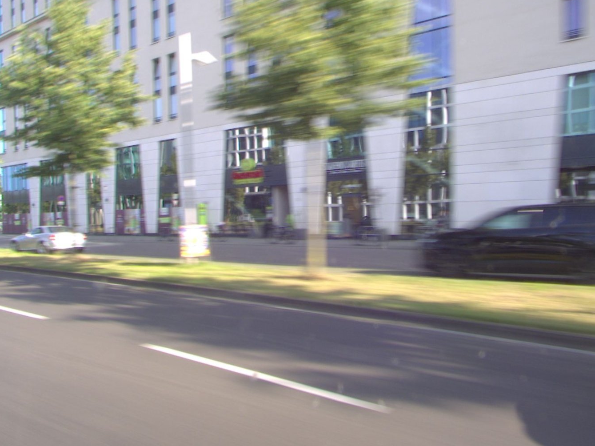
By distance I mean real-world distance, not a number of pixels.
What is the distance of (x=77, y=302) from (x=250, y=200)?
1999 cm

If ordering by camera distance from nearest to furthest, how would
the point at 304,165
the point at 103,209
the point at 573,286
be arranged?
1. the point at 573,286
2. the point at 304,165
3. the point at 103,209

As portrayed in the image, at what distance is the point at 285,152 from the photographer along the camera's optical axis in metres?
26.5

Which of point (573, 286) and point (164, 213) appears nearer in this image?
point (573, 286)

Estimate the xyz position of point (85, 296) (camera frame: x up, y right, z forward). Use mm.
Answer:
(-1478, -4449, 9415)

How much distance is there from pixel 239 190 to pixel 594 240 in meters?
26.4

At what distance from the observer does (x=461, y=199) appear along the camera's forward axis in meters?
20.4

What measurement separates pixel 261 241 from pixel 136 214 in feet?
49.9

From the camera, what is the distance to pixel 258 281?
9.85 meters

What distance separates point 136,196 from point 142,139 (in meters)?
4.31

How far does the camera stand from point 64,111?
13.7m

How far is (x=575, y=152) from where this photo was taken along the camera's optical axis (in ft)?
58.4

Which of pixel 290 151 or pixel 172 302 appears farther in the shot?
pixel 290 151

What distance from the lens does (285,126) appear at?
10.4 m

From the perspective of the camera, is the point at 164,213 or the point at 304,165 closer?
the point at 304,165

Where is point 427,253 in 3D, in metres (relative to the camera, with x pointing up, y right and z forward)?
(-0.69, 3.02, 9.95)

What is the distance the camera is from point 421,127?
2664 centimetres

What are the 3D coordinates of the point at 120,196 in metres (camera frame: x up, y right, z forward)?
(2.08, -14.42, 36.40)

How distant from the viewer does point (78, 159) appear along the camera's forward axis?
52.6ft

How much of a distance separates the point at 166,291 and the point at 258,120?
4.29 meters

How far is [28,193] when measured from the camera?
45.1m

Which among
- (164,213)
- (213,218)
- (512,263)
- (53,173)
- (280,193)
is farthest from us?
(164,213)

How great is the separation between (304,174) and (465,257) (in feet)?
55.1
